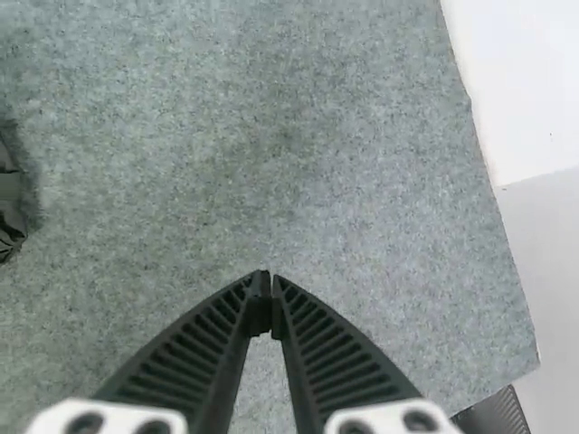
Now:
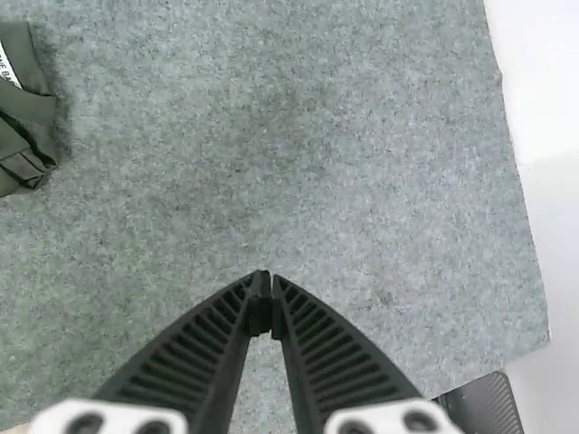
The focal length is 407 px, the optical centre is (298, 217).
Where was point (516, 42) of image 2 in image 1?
[481, 67]
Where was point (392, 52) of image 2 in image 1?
[356, 90]
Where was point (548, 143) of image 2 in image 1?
[521, 166]
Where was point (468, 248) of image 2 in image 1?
[447, 277]
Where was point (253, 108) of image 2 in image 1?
[217, 161]
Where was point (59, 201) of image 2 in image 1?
[26, 272]
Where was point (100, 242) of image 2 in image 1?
[70, 309]
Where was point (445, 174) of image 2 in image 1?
[419, 206]
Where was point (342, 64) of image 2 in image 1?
[305, 107]
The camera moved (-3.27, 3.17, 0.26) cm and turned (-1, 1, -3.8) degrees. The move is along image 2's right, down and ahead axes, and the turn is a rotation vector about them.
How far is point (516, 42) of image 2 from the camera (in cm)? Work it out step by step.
In image 1: (481, 67)
Lens distortion: small
With the camera's turn undone = (481, 67) rotated by (1, -1, 3.8) degrees = (483, 72)
Parallax in x = 483 - 516 = -33 px
Pixels from centre = 483 - 298 = 185 px
Depth = (focal length * move right - pixels from centre * move ahead) / parallax = (407 * (-3.27) - 185 * 0.26) / (-33) = (-1330.89 - 48.1) / (-33) = -1378.99 / (-33) = 41.8 cm
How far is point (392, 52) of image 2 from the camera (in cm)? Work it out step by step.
In image 1: (356, 90)
Lens distortion: small
With the camera's turn undone = (356, 90) rotated by (1, -1, 3.8) degrees = (358, 86)
Parallax in x = 358 - 392 = -34 px
Pixels from centre = 358 - 298 = 60 px
Depth = (focal length * move right - pixels from centre * move ahead) / parallax = (407 * (-3.27) - 60 * 0.26) / (-34) = (-1330.89 - 15.6) / (-34) = -1346.49 / (-34) = 39.6 cm
